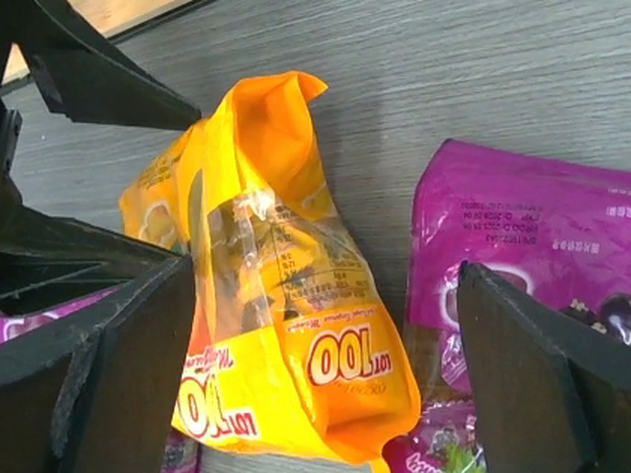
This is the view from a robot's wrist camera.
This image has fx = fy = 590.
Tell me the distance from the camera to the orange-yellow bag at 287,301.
about 8.6 inches
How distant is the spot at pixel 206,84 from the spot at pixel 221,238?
about 6.9 inches
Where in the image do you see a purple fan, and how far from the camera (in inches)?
I can't spot any purple fan.
